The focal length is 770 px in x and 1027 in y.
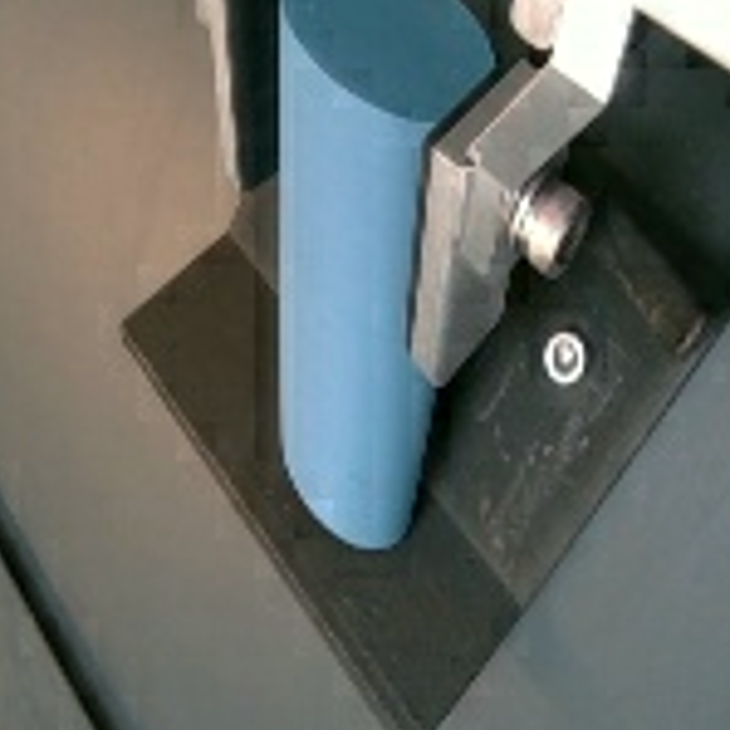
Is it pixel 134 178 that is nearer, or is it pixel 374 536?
pixel 374 536

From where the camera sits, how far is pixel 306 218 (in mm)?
133

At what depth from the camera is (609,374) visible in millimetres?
181

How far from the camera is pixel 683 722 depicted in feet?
0.61

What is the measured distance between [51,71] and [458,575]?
201 millimetres

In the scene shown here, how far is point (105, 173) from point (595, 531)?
18.5cm

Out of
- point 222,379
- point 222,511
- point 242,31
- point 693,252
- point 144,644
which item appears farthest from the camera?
point 144,644

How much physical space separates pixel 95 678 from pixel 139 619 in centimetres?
3.4

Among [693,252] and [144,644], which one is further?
[144,644]

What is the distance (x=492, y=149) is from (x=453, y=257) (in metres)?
0.01

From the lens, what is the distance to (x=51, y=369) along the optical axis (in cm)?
28.8

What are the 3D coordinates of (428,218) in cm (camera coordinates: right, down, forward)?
(0.9, -1.7, 11.6)

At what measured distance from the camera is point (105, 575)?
0.922 feet

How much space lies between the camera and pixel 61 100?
0.900 feet

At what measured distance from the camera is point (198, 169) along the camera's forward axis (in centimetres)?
24.5

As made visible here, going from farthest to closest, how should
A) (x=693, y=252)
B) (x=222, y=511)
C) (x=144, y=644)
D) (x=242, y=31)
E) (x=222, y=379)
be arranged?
(x=144, y=644), (x=222, y=511), (x=222, y=379), (x=693, y=252), (x=242, y=31)

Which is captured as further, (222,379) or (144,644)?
(144,644)

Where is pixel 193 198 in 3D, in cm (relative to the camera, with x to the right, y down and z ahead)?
(-5.6, -4.1, 24.7)

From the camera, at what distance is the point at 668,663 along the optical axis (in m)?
0.19

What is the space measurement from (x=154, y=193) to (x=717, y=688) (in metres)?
0.20

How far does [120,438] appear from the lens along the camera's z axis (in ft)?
0.89

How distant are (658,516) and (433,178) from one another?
0.346ft

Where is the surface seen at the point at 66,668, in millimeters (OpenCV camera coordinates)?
(-120, 91, 297)
